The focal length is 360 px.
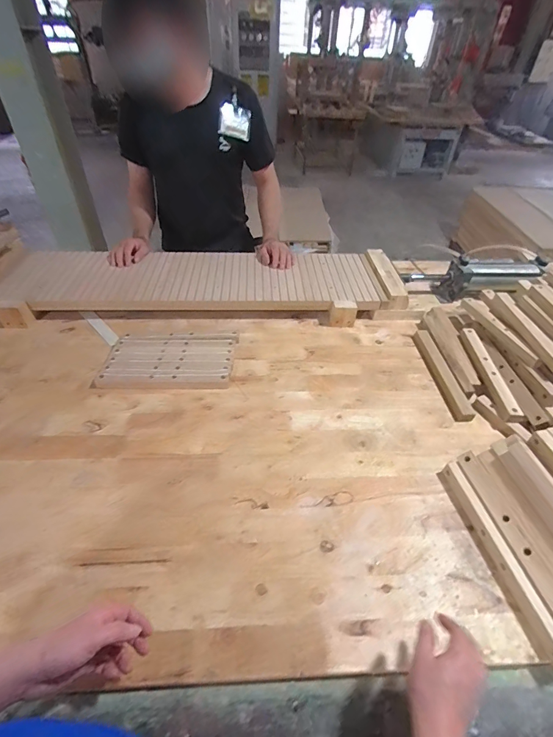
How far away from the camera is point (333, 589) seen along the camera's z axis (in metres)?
0.56

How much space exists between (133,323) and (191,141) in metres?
0.60

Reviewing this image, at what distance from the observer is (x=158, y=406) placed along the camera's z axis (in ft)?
2.67

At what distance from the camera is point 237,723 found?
459mm

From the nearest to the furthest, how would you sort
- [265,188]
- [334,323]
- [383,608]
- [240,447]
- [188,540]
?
[383,608] → [188,540] → [240,447] → [334,323] → [265,188]

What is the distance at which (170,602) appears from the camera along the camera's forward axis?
1.763ft

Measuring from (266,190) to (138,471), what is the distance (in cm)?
105.2

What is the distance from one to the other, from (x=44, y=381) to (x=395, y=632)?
2.864 ft

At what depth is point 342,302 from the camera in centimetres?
104.2

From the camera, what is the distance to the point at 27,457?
0.70 metres

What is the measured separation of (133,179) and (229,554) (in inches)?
49.89

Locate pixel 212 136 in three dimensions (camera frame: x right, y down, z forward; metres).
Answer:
(-0.202, -0.726, 1.118)

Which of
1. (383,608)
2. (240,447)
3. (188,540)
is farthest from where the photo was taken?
(240,447)

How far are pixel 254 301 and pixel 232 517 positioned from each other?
0.62 metres

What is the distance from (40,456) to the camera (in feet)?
2.31

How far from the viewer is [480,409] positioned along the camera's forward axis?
2.735 feet

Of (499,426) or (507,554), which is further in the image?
(499,426)

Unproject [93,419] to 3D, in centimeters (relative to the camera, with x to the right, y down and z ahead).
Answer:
(-39.4, 11.0, 76.9)

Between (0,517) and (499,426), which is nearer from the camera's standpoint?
(0,517)

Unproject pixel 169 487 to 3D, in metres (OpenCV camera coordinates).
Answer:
(-0.201, 0.223, 0.669)

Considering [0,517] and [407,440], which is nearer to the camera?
[0,517]

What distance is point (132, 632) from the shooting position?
0.42 meters

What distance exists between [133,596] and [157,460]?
236 mm
